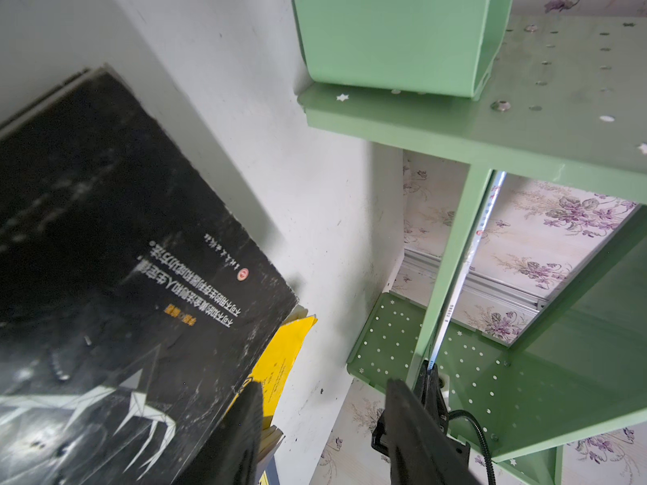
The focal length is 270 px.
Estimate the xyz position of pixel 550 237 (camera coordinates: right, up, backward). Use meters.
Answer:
(0.438, 0.010, -0.517)

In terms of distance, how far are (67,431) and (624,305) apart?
1.343 feet

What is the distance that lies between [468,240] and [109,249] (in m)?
0.19

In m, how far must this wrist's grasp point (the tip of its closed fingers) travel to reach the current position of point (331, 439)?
0.75

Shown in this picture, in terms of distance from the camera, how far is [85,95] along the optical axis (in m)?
0.07

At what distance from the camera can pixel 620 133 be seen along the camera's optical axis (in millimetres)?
120

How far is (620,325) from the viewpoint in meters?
0.25

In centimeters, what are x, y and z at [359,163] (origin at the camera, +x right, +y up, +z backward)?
(4.1, 8.3, -30.6)

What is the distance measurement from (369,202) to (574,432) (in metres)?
0.30

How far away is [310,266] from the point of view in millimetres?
280

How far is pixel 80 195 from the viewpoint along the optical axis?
7.7cm

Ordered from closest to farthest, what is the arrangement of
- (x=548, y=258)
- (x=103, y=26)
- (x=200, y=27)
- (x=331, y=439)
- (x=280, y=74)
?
(x=103, y=26) < (x=200, y=27) < (x=280, y=74) < (x=548, y=258) < (x=331, y=439)

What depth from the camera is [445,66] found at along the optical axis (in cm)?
12.7

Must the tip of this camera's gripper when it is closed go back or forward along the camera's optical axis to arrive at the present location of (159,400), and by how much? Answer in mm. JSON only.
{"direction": "forward", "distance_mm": 24}

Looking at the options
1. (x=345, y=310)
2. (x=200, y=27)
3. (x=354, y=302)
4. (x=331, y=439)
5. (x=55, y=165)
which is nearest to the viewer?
(x=55, y=165)

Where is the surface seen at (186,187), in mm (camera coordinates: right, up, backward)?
(-50, 19, -100)

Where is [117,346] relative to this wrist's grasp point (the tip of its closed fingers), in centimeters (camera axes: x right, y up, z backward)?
(-7.4, 1.5, -0.2)

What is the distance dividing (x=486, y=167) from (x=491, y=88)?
5.8 cm

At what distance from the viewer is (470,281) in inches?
29.53

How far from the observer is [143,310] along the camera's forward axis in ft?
0.33

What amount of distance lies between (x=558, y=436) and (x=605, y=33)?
1.114 feet

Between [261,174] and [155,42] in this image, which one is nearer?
[155,42]

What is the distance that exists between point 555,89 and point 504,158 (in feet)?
0.21

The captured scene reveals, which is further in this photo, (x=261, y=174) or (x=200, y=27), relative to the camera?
(x=261, y=174)

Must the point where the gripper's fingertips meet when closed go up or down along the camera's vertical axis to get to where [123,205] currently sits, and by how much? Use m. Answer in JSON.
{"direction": "up", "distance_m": 0.060}

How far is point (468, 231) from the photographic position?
170 millimetres
